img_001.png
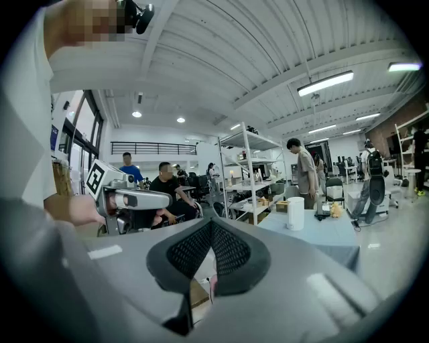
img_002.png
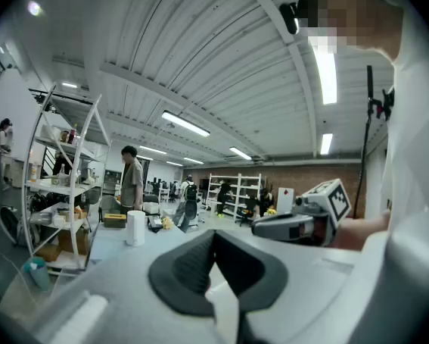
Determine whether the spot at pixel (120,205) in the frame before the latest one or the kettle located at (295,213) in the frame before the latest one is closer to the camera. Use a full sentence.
Looking at the spot at pixel (120,205) in the frame before the latest one and the kettle located at (295,213) in the frame before the latest one, the camera sits closer to the spot at pixel (120,205) in the frame before the latest one.
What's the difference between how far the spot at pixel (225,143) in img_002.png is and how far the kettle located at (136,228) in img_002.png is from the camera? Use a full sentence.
How much farther the spot at pixel (225,143) in img_002.png is than the kettle located at (136,228) in img_002.png from the camera: 11.5 feet.
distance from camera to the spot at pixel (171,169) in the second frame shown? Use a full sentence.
The camera's distance to the spot at pixel (171,169) in the second frame shown comes out to 20.1 feet.
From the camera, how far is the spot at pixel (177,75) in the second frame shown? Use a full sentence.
The spot at pixel (177,75) in the second frame shown is at a depth of 4.8 feet.
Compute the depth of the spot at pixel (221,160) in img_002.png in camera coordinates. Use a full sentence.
The distance between the lens and the spot at pixel (221,160) in img_002.png is 18.4 feet.
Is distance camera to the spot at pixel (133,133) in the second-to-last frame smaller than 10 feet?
Nope
